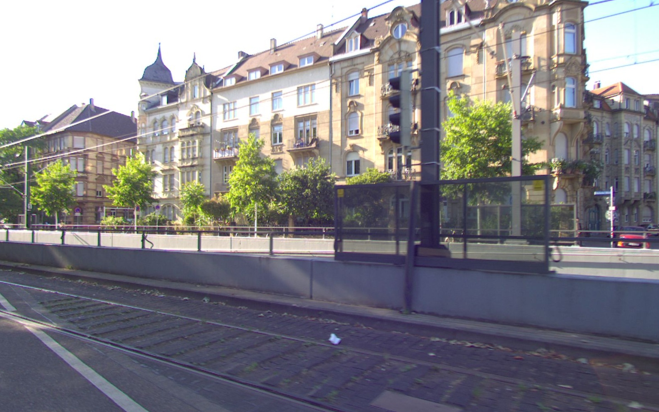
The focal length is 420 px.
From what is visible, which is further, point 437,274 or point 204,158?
point 204,158

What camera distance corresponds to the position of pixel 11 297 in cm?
788

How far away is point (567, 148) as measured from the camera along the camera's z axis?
2978 centimetres

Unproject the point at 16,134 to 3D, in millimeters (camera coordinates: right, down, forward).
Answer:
(-52164, -11594, 67114)

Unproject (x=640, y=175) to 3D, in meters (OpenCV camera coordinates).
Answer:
(43.03, -4.13, 60.01)

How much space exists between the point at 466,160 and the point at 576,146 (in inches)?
545

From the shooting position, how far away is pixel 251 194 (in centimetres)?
2943

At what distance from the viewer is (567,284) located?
504 centimetres

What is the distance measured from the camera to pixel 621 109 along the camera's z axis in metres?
58.4

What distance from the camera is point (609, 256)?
11495 mm

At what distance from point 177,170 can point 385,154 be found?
91.1 ft

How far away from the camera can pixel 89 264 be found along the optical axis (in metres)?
10.6

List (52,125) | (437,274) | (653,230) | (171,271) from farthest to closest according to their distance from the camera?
1. (52,125)
2. (171,271)
3. (437,274)
4. (653,230)

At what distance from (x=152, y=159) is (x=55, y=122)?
33.6 meters

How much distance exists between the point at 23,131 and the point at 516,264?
3281 inches

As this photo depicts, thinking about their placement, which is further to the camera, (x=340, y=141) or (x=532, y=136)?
(x=340, y=141)

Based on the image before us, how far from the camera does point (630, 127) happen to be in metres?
59.5

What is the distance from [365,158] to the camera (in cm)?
3680

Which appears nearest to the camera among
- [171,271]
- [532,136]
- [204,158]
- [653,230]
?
[653,230]

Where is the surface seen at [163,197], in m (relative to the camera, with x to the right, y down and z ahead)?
(-20.99, -1.05, 51.61)

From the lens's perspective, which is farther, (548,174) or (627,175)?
(627,175)

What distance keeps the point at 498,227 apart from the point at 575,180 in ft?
92.2

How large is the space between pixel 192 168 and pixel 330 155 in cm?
1811
